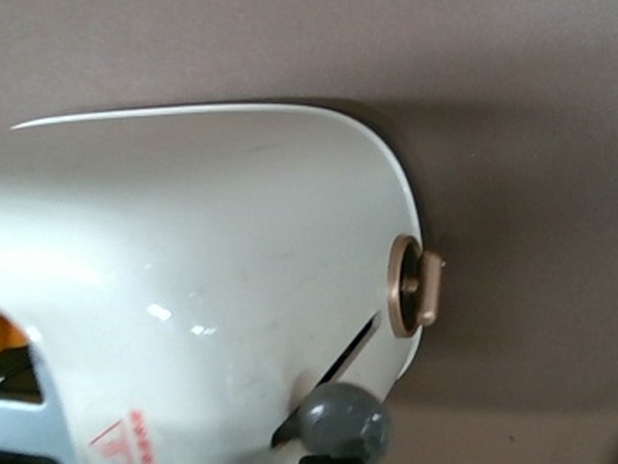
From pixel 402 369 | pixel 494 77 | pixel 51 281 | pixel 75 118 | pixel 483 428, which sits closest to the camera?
pixel 51 281

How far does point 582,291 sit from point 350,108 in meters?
0.125

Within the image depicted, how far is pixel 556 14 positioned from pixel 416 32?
5.4 cm

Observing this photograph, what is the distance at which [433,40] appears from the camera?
265 mm

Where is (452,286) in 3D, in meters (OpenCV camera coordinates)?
(0.064, 0.024, 0.291)

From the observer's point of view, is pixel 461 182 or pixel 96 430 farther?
pixel 461 182

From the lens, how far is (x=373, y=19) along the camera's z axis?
272 millimetres

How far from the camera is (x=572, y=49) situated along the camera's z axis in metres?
0.245

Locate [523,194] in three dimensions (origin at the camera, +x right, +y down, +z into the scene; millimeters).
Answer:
(88, -15, 267)

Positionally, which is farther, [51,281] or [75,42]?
[75,42]

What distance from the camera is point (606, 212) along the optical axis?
25.6cm

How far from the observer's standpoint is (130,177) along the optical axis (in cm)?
18.0

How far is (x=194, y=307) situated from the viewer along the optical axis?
158 mm

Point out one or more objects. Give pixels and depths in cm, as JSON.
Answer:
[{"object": "toaster button", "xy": [341, 421], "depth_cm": 15.6}]

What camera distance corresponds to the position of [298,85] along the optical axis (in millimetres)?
293

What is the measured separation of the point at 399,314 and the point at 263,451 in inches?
3.60

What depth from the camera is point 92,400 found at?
0.163m

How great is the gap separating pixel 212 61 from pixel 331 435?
200 mm
